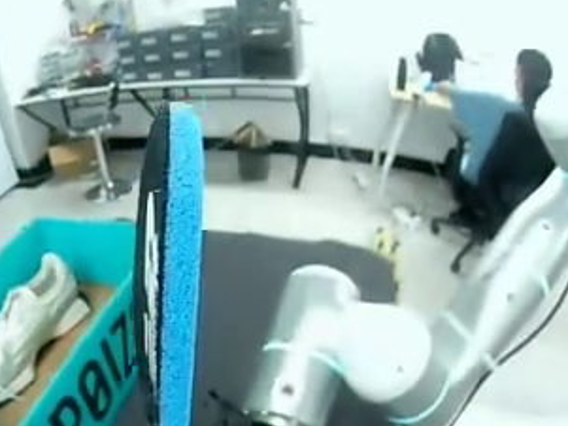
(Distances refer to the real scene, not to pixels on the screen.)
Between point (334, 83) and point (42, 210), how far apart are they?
7.643ft

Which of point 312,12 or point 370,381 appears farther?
point 312,12

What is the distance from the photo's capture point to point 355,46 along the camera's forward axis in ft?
8.69

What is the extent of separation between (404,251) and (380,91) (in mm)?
1246

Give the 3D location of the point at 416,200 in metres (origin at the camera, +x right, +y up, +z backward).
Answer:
(0.920, 0.117, -2.672)

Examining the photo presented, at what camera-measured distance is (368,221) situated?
2.43m

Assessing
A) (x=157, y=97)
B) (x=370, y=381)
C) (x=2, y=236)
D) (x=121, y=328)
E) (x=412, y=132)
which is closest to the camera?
(x=370, y=381)

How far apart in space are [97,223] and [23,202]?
104.65 inches

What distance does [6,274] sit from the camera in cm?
56.4

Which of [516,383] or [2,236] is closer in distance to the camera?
[516,383]

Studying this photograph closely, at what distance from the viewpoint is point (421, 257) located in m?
2.14

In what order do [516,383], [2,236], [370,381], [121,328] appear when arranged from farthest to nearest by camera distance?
[2,236]
[516,383]
[121,328]
[370,381]

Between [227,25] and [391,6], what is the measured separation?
44.56 inches

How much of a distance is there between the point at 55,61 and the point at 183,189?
3622mm

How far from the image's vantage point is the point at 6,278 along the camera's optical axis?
0.56 meters

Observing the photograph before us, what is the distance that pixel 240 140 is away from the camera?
2645 mm

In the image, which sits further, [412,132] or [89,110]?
[89,110]

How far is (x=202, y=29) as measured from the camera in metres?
2.42

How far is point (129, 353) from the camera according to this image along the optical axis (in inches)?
19.66

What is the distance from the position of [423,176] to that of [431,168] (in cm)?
9.4

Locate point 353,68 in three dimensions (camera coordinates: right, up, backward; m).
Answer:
(0.544, 1.045, -2.735)

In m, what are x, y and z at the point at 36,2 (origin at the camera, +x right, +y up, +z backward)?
(-1.999, 2.075, -2.764)

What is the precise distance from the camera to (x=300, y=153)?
2.99m
